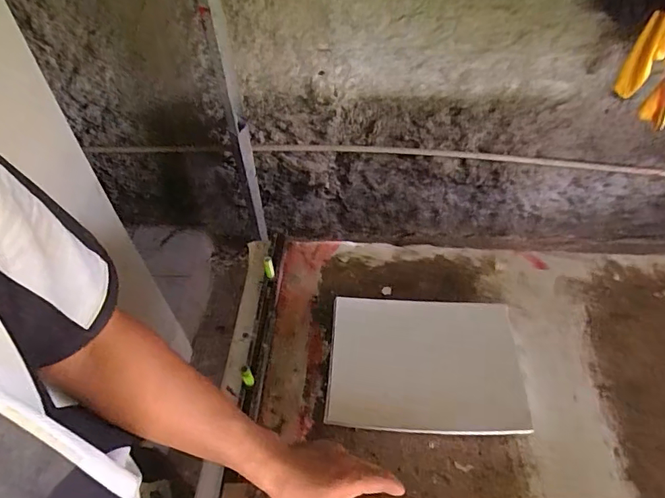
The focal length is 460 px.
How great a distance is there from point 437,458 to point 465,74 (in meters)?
1.068

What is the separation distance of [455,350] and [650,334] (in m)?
0.296

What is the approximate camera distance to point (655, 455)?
594 millimetres

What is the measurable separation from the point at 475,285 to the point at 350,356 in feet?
0.808

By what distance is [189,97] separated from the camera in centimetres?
133.5

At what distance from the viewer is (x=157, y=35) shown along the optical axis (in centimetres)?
121.4

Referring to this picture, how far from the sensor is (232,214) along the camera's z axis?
172.1 cm

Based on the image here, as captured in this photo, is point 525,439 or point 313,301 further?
point 313,301

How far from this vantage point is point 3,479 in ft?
0.938

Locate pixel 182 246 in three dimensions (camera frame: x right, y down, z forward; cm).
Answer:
(-56.5, -1.2, 171.7)

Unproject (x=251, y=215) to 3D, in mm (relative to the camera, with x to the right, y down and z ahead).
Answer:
(-304, -127, 1710)

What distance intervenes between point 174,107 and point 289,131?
1.149 ft

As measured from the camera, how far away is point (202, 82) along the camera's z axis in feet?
4.271

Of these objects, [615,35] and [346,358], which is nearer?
[346,358]

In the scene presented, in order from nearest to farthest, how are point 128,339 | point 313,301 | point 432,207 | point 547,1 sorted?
1. point 128,339
2. point 313,301
3. point 547,1
4. point 432,207

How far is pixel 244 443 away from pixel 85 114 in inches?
50.65

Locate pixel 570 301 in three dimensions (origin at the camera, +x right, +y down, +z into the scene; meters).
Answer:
(0.379, 0.083, 0.745)

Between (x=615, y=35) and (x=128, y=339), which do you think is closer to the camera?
(x=128, y=339)

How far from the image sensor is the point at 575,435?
614 mm

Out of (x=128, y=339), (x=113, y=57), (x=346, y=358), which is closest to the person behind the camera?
(x=128, y=339)

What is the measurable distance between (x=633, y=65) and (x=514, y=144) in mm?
429

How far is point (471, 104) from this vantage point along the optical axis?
1.378 m

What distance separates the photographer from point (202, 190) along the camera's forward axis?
1645mm
